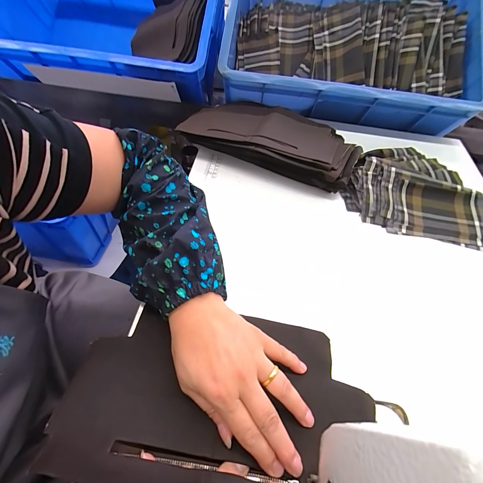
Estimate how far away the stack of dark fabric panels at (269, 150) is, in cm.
46.4
